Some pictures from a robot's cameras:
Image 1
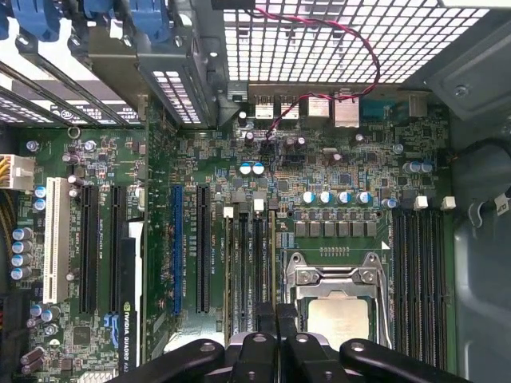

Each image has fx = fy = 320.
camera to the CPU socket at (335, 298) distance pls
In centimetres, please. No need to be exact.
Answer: 22 centimeters
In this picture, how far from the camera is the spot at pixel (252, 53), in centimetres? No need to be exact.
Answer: 16 centimeters
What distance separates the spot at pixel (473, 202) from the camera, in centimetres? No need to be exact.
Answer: 22 centimeters
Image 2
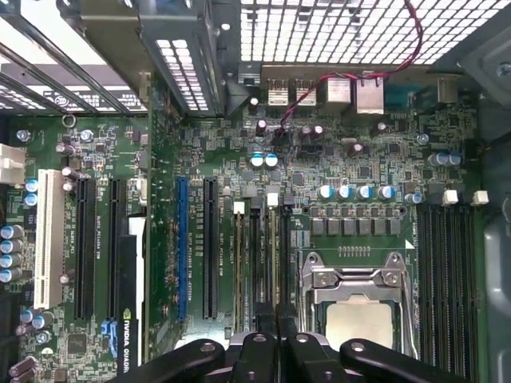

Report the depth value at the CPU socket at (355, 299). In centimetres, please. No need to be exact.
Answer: 20 centimeters
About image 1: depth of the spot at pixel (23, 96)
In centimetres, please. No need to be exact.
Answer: 17 centimeters
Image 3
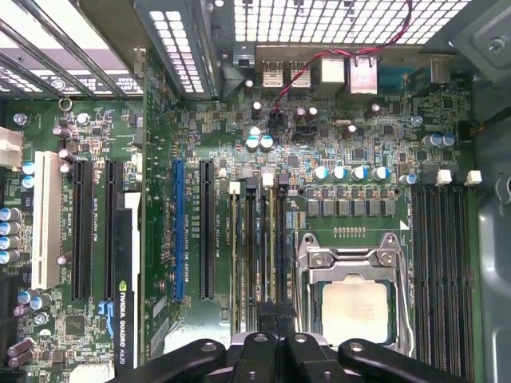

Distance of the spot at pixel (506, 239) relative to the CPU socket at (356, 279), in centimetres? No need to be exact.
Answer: 10 centimeters
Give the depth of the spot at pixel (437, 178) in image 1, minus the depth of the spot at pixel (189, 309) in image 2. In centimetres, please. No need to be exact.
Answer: 3 centimeters
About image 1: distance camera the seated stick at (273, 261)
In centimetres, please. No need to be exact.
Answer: 23 centimeters
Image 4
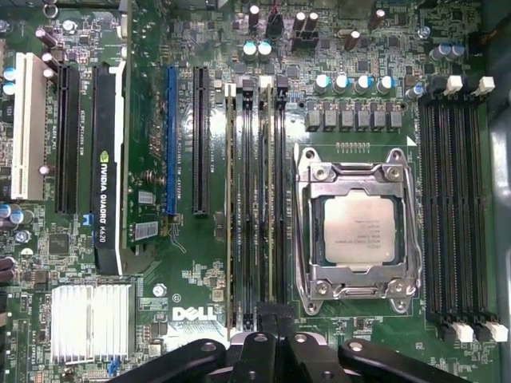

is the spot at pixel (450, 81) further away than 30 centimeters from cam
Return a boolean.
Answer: false
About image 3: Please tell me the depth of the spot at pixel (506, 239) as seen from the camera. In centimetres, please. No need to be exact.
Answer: 20 centimeters
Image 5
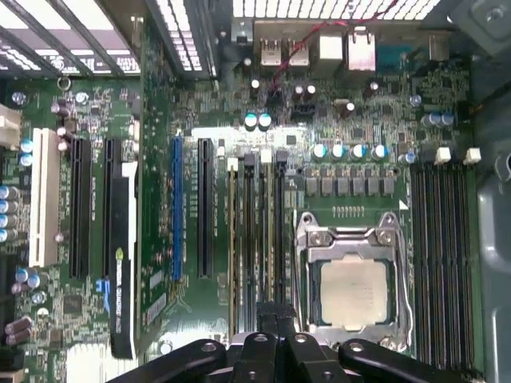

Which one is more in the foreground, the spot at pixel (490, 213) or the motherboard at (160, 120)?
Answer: the motherboard at (160, 120)
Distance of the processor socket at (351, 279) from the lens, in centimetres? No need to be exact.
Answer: 20 centimeters
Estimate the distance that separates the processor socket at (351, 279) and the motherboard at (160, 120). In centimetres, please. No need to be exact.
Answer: 15 centimeters
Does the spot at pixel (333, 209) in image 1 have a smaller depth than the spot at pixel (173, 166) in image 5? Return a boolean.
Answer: false
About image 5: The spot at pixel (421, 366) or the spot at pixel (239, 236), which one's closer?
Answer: the spot at pixel (421, 366)
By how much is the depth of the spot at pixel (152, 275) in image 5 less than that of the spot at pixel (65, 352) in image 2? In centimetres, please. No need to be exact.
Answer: 5 centimeters
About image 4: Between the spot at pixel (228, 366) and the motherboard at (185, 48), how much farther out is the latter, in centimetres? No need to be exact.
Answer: 10 centimeters
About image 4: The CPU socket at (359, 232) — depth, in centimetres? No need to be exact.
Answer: 19 centimeters
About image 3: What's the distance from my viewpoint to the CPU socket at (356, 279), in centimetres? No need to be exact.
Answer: 21 centimeters
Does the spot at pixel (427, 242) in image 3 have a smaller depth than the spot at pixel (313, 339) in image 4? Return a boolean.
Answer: false
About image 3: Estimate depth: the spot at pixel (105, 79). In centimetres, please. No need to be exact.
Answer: 18 centimeters
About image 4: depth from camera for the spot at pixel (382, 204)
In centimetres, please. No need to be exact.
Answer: 19 centimeters
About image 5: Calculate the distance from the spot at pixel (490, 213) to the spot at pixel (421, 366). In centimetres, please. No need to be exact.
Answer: 16 centimeters
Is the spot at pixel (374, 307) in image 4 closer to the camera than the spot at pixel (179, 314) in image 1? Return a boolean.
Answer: true
